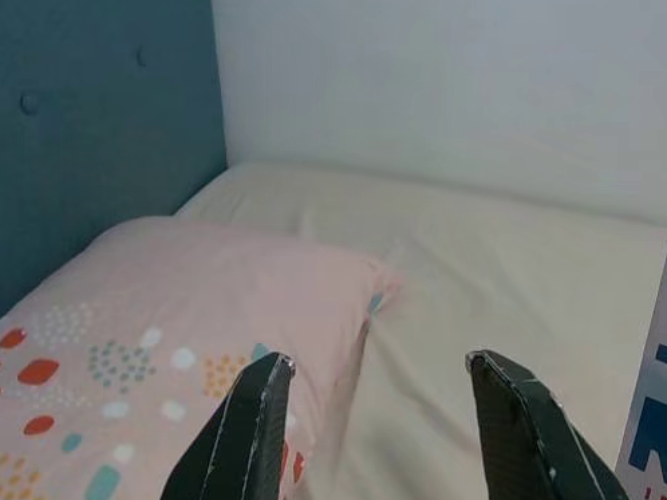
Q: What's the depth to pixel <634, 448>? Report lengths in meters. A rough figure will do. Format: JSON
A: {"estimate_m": 0.24}
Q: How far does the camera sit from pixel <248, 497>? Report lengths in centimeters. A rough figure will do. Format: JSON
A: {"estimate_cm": 7}
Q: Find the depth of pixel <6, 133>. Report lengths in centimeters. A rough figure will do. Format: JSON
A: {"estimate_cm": 58}
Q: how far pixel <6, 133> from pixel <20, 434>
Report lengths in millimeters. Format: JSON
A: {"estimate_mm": 334}
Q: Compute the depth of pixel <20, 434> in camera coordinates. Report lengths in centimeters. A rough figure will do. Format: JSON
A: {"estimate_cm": 39}
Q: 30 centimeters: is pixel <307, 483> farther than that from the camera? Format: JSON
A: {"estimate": true}
